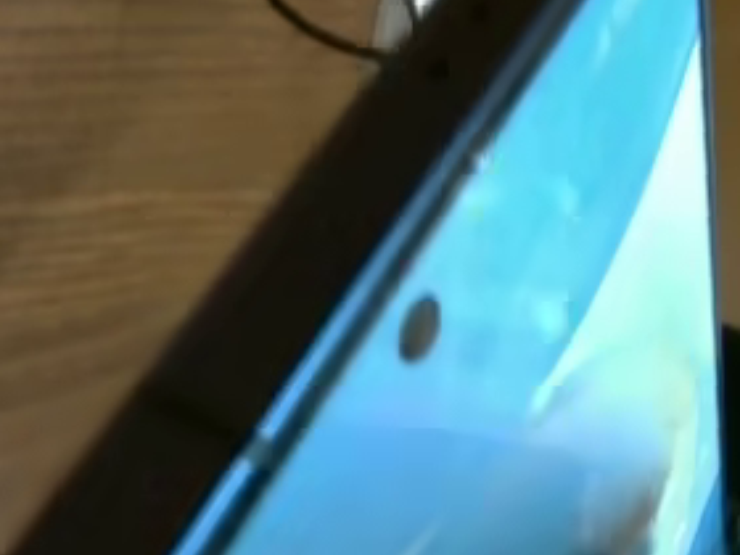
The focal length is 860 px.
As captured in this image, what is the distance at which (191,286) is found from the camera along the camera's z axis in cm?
44.0

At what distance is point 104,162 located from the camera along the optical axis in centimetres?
36.4

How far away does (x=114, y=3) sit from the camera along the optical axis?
0.339 meters

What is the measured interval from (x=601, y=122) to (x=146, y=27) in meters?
0.327

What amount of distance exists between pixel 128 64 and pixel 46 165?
0.168ft

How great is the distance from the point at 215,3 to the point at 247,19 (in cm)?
2.2

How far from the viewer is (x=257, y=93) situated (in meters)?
0.428

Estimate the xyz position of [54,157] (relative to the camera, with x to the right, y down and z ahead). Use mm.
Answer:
(-117, -45, 342)

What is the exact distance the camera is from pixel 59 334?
1.242 feet

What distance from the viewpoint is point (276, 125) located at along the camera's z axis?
44.9 cm

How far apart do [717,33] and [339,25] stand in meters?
0.505

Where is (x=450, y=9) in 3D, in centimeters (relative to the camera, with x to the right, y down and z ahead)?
(0.5, -1.7, 5.4)

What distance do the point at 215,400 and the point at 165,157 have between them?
0.359 metres

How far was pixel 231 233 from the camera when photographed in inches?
17.70

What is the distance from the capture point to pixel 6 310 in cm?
35.0

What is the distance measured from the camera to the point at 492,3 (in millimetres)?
53

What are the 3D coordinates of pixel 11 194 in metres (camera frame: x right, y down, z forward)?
(-0.129, -0.030, 0.333)
